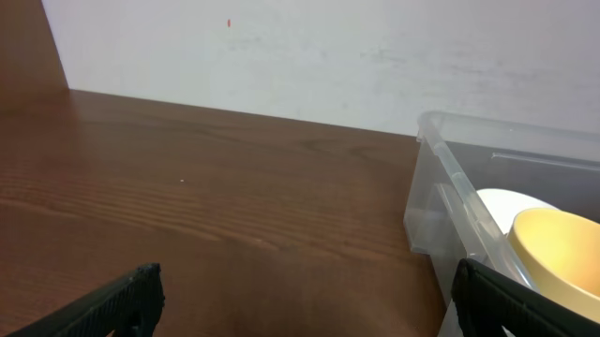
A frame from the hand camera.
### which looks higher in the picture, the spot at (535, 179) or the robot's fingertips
the spot at (535, 179)

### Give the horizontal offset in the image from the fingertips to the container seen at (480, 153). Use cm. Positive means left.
-21.3

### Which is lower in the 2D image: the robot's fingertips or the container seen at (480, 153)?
the robot's fingertips

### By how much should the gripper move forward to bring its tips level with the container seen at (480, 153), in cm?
26.2

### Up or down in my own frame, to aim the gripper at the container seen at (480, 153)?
down

